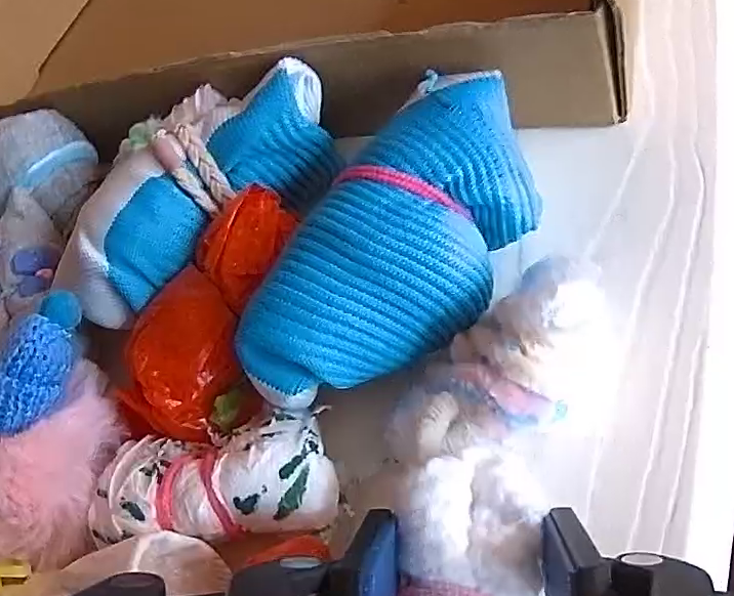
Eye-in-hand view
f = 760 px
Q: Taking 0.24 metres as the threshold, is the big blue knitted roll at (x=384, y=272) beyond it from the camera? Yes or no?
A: No.
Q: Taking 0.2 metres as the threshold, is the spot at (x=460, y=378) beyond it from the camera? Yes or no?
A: No.
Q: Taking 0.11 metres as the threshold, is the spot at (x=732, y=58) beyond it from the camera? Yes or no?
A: Yes.
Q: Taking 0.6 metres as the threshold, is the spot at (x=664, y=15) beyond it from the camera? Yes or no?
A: No.
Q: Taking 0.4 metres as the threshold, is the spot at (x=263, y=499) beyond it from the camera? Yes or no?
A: No.
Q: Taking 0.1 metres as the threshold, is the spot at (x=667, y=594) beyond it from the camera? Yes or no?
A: No.
